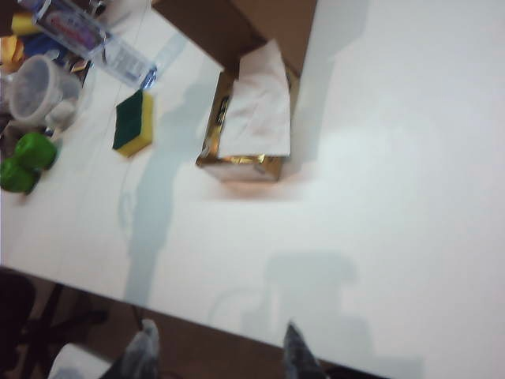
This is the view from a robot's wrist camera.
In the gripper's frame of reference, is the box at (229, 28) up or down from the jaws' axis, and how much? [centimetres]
Target offset 2.4 centimeters up.

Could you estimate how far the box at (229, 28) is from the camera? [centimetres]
40.3 centimeters from the camera.

